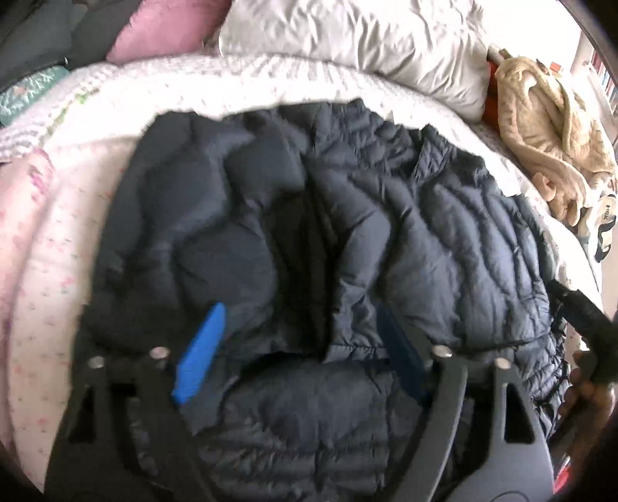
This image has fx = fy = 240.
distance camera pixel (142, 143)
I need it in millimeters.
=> That's 156 millimeters.
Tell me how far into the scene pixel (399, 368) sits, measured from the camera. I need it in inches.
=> That's 3.0 inches.
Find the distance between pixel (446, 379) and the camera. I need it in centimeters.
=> 5.3 centimeters from the camera.
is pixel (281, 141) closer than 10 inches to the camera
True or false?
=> True.
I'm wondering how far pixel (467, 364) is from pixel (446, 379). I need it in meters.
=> Estimated: 0.017 meters.
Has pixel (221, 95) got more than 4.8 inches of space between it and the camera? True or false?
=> True.
